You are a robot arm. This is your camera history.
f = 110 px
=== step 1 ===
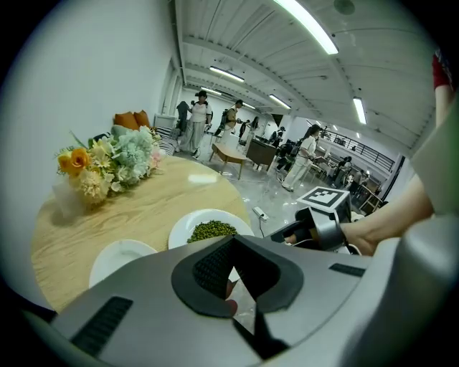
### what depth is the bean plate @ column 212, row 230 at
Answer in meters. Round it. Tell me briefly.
Roughly 0.2 meters from the viewpoint.

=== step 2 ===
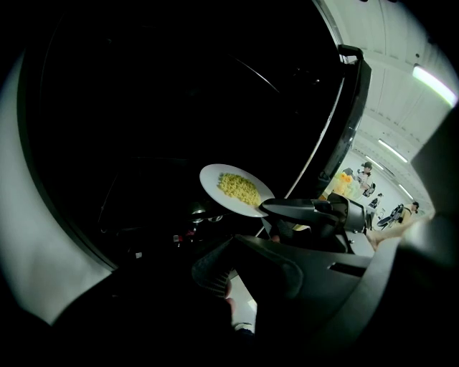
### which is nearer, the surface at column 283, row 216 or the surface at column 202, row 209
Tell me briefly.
The surface at column 283, row 216 is closer.

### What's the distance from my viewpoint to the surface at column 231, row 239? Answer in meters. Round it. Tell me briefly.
Around 0.1 meters.

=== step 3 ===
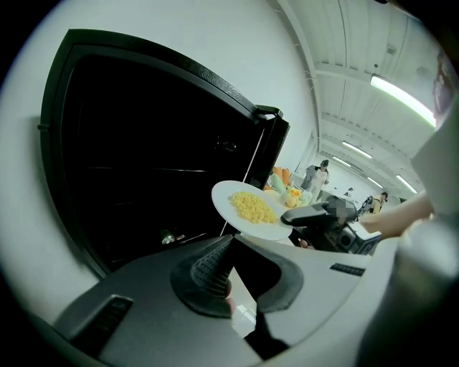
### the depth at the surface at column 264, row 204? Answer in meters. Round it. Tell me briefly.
I'd say 0.2 meters.

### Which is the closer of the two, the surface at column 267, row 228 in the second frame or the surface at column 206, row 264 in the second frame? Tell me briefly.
The surface at column 206, row 264 in the second frame is nearer.

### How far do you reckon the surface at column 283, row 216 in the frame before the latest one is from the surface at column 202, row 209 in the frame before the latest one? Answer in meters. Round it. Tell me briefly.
roughly 0.3 meters

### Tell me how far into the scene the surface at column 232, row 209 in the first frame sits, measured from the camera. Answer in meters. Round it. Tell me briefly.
Somewhere near 0.3 meters.

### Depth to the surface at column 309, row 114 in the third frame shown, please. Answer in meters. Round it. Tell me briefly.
About 2.0 meters from the camera.

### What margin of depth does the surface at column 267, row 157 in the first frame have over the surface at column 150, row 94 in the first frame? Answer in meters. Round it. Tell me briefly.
Approximately 1.5 meters.

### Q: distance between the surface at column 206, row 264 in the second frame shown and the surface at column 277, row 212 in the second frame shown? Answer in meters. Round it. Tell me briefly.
~0.1 meters

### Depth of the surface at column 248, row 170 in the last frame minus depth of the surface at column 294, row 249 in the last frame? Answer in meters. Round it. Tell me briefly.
0.2 meters more distance.

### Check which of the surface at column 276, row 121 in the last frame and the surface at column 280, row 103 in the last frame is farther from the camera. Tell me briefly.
The surface at column 280, row 103 in the last frame lies farther out.

